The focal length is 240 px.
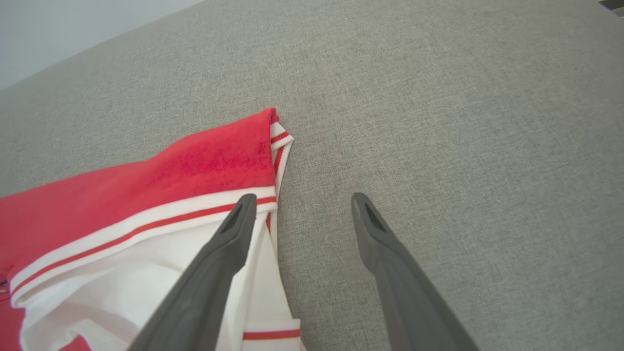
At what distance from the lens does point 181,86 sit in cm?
21.3

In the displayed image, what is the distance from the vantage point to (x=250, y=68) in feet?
0.68

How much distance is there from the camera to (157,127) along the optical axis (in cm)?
19.5

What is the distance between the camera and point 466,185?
0.456 feet

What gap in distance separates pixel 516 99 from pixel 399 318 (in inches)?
6.80

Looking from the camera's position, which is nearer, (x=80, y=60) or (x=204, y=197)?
(x=204, y=197)

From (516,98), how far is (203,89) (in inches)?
9.36

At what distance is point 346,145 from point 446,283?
97 millimetres

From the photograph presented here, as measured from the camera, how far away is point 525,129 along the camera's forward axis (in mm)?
146

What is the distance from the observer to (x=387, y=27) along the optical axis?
20.4cm

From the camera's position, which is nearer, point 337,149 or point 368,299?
point 368,299

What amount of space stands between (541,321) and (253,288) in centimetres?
14.3

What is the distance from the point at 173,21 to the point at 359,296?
0.35 meters

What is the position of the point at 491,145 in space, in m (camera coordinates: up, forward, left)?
(0.018, 0.145, -0.113)

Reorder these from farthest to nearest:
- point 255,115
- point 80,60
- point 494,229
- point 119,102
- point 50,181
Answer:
point 80,60 > point 119,102 > point 50,181 > point 255,115 > point 494,229

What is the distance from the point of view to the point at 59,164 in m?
0.20

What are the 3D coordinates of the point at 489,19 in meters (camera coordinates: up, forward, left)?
(0.130, 0.193, -0.151)

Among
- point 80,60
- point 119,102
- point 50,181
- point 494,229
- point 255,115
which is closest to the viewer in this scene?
point 494,229

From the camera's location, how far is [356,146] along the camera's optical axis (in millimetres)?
158

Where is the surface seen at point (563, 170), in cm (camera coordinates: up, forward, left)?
(0.2, 13.2, -14.8)

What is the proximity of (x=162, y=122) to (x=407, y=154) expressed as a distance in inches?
7.56

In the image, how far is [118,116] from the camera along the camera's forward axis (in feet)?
0.69

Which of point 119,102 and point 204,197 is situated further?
point 119,102
